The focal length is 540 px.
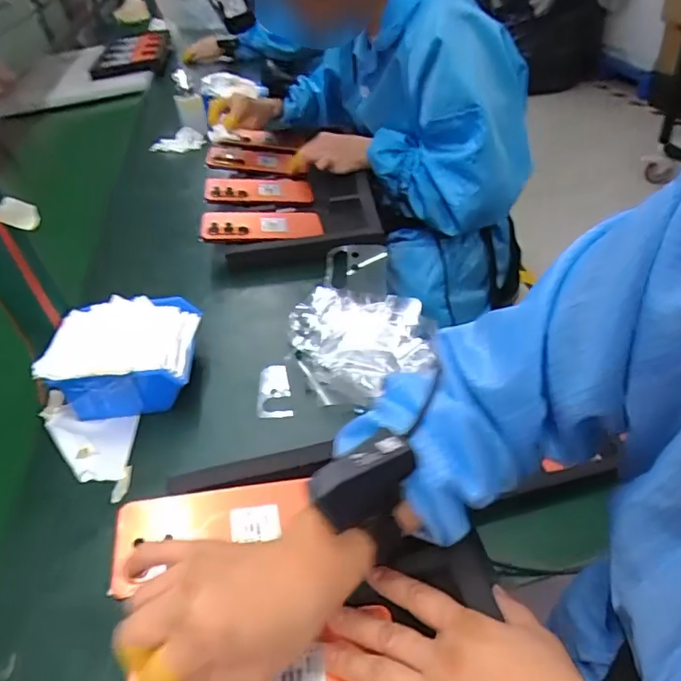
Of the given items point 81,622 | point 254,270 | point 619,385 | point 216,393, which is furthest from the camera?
point 254,270

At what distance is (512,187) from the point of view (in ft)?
2.630

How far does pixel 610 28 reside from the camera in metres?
2.098

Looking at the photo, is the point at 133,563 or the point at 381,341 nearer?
the point at 133,563

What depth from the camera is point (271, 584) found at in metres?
0.304

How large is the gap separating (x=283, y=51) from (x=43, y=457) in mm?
1397

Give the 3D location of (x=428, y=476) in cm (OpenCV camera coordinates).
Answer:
(5.5, 8.4, 33.5)

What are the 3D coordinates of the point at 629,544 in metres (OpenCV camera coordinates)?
(0.160, 0.113, 0.300)

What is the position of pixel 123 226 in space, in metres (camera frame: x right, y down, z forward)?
(-0.397, -0.208, 0.991)

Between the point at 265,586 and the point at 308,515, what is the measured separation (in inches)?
2.05

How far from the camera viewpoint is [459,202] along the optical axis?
807 millimetres

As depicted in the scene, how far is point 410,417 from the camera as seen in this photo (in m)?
0.354

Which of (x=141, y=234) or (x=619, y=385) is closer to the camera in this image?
(x=619, y=385)

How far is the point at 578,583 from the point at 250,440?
32.3 centimetres

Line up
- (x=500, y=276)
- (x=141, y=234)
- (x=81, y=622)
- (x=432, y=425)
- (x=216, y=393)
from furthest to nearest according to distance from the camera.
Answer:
(x=500, y=276), (x=141, y=234), (x=216, y=393), (x=81, y=622), (x=432, y=425)

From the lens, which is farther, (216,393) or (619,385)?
(216,393)

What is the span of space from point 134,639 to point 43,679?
0.144 metres

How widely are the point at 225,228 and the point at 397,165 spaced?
0.931 feet

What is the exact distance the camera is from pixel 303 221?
784 mm

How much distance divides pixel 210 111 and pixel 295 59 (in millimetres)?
797

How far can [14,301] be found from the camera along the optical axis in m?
0.523

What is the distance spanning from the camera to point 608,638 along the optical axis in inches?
16.41

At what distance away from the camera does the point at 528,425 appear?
336 mm
